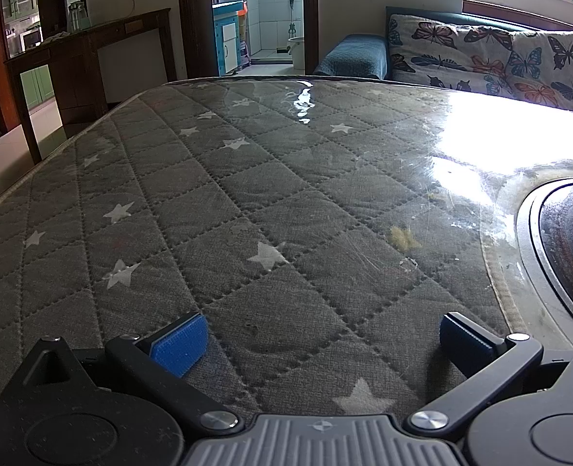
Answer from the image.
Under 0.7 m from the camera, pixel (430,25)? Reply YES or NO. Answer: NO
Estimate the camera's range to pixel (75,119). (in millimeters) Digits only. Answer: 2335
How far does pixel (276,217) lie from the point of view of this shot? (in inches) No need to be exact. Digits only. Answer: 9
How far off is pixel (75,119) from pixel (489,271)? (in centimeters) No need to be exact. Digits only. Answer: 291
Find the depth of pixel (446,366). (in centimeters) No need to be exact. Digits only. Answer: 14
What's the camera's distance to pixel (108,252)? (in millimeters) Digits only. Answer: 211
